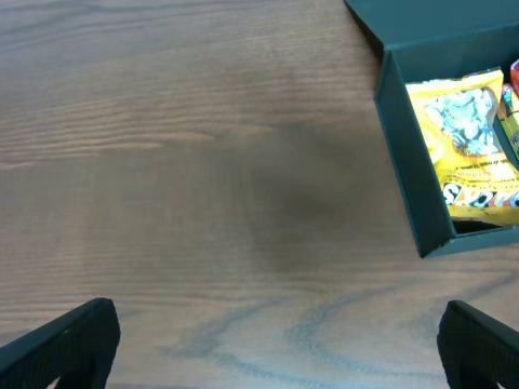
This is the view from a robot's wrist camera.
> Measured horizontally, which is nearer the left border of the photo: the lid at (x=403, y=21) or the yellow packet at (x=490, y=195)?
the lid
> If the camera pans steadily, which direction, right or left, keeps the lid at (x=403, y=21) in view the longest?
right
